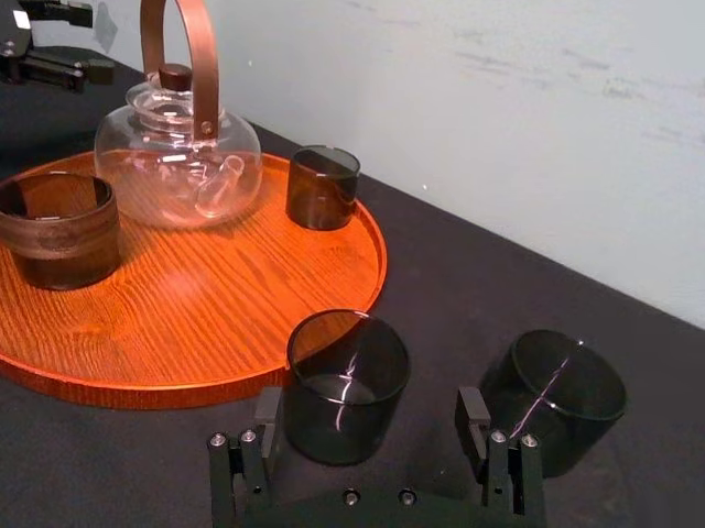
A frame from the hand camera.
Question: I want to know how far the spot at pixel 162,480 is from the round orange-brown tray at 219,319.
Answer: around 112 mm

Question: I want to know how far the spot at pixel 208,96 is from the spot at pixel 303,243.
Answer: around 143 mm

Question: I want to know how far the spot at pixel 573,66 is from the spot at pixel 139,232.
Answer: around 407 mm

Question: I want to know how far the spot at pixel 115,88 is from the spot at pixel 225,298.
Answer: around 505 mm

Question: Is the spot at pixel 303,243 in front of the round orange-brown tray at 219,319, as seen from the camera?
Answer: no

